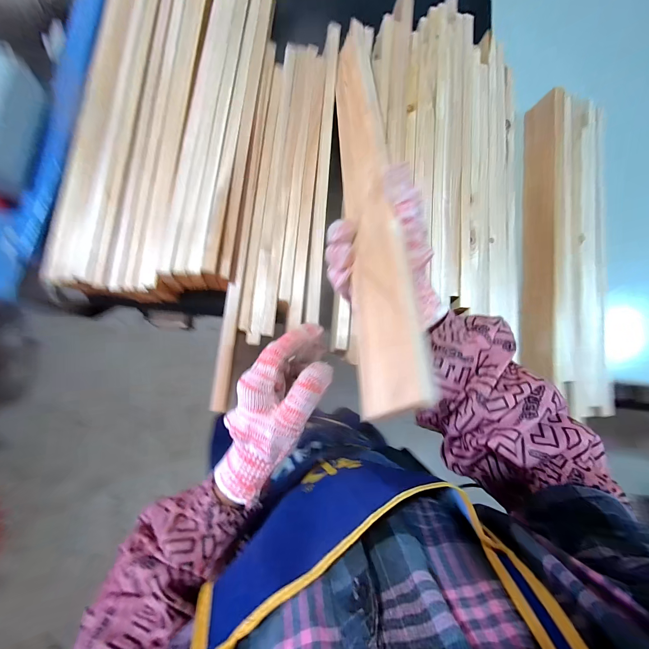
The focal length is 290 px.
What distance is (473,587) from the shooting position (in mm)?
167

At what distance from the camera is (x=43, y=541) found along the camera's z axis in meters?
1.14

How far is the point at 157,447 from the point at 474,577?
1368mm

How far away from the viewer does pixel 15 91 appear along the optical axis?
320mm

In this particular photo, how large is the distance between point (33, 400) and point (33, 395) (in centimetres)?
1.8

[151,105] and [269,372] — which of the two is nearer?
[269,372]

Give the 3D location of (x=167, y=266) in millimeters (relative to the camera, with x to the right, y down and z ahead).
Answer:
(-171, -63, 314)

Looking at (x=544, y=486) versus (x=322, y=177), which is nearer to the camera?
(x=544, y=486)

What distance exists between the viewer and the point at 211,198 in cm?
34.2

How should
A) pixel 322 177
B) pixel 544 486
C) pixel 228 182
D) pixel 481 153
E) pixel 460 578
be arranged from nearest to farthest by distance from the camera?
1. pixel 460 578
2. pixel 544 486
3. pixel 228 182
4. pixel 322 177
5. pixel 481 153

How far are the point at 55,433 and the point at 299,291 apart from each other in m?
1.38

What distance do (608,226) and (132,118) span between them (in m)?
1.42

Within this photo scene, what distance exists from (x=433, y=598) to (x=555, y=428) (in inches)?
7.32

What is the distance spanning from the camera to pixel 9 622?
106.1 cm

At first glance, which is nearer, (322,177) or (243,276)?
(243,276)

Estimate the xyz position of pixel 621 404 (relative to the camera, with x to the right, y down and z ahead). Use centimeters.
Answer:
(146.4, 39.6, 141.7)

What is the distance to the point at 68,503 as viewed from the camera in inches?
46.39

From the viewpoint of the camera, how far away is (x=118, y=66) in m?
0.38

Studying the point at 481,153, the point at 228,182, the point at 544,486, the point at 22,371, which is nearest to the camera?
the point at 544,486

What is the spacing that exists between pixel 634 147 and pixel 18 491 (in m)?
2.54

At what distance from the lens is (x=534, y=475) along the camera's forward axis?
9.55 inches

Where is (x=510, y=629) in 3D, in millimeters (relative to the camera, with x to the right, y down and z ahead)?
(94, 154, 145)

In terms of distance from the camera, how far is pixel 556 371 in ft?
1.32
